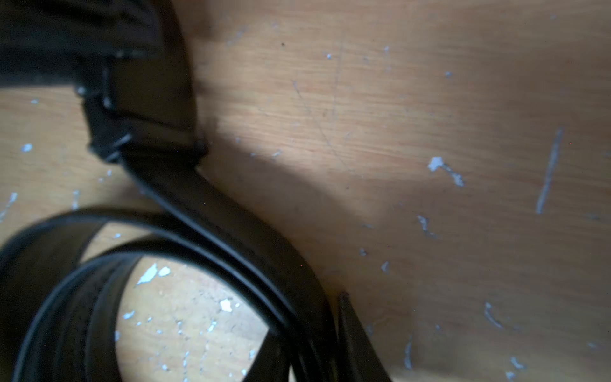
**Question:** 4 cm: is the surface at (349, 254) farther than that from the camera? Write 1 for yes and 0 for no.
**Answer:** 1

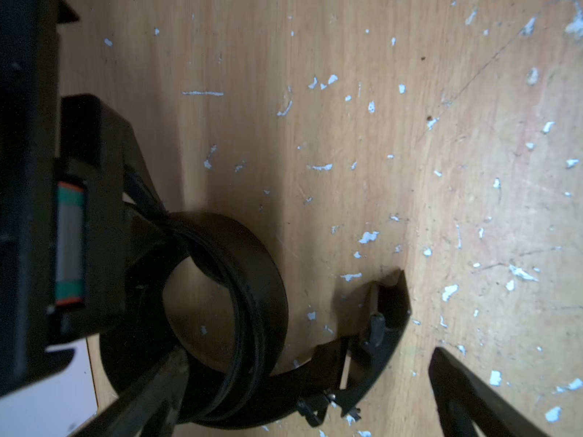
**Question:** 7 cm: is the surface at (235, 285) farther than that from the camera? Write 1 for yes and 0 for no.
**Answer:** 1

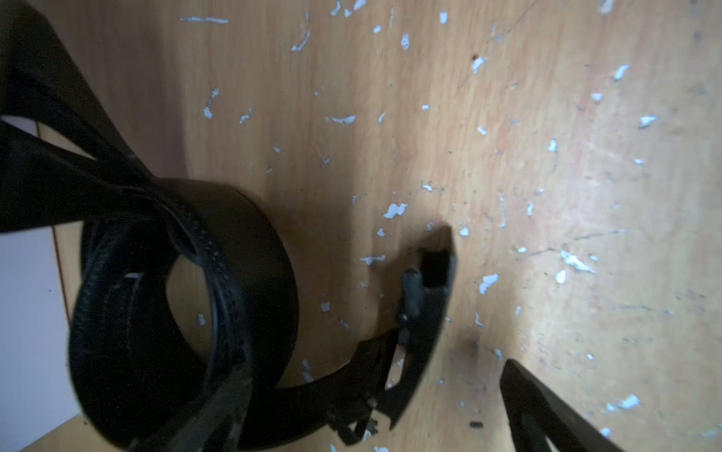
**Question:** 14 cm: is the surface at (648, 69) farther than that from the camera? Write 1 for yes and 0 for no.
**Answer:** 0

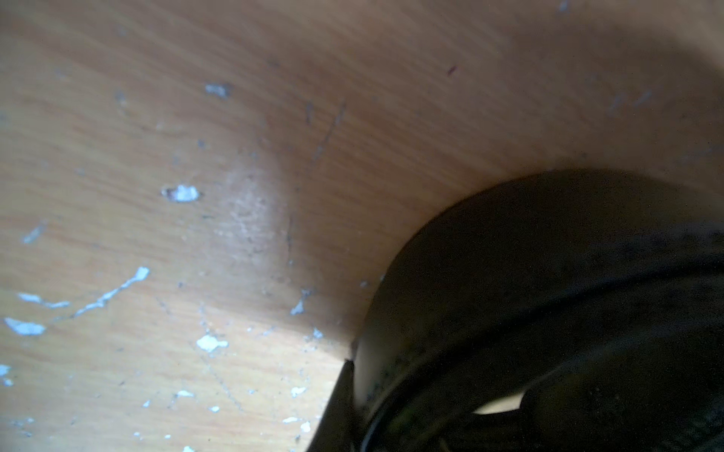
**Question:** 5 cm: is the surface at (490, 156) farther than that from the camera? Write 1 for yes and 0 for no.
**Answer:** 1

